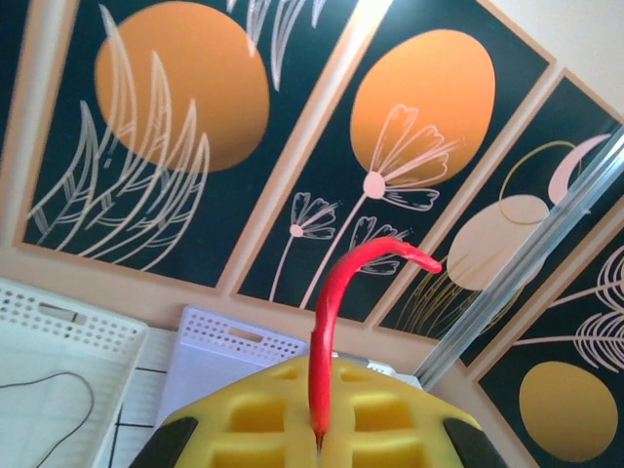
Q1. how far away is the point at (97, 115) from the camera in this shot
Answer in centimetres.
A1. 51.4

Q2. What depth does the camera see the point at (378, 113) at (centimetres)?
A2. 61.3

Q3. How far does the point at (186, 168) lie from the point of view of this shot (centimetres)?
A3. 58.3

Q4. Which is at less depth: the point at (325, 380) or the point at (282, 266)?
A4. point at (325, 380)

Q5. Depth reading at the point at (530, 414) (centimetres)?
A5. 78.8

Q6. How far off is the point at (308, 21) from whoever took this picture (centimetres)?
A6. 51.8

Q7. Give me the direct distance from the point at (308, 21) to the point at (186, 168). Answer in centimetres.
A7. 27.1

